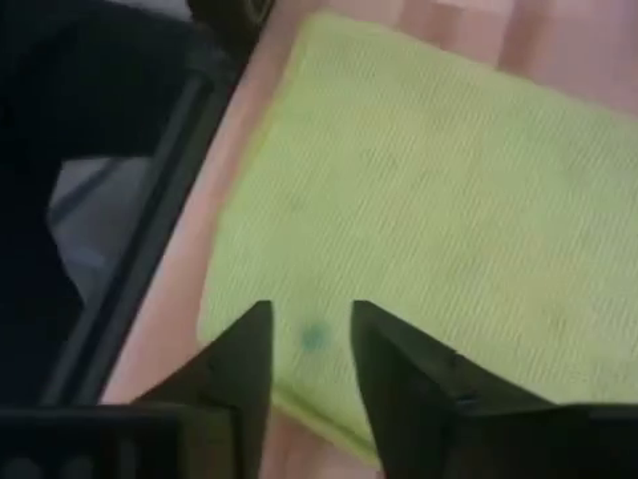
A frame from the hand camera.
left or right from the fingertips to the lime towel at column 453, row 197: right
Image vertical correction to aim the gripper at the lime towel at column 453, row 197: up
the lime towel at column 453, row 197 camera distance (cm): 15.8
